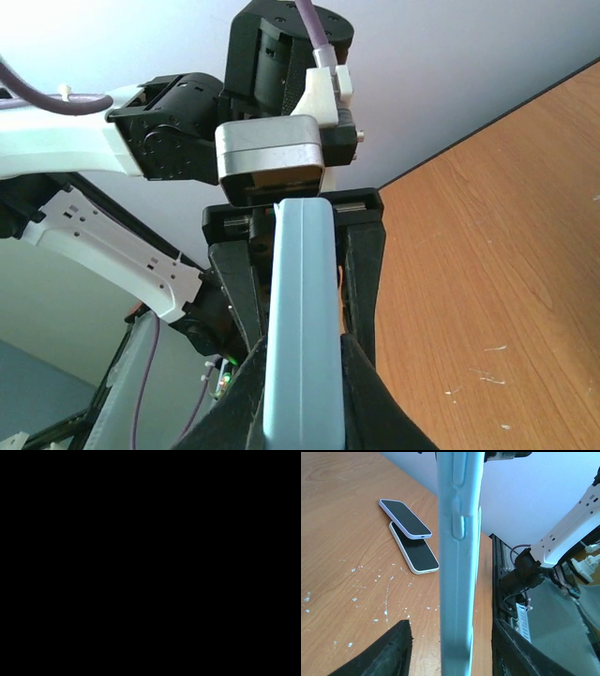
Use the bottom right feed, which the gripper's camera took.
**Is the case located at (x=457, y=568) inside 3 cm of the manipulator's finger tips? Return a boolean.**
false

